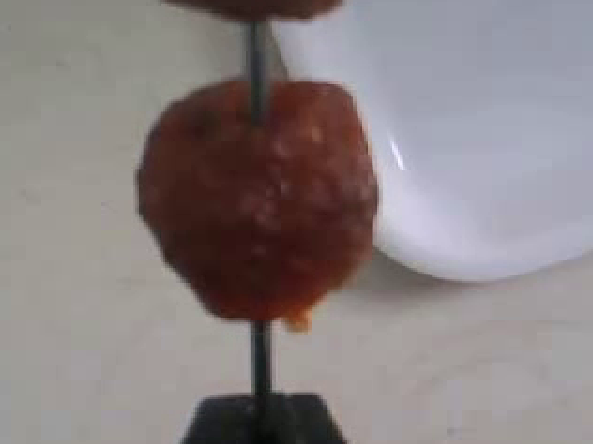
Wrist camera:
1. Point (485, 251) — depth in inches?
7.8 inches
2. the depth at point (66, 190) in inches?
8.1 inches
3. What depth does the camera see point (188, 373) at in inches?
8.0 inches
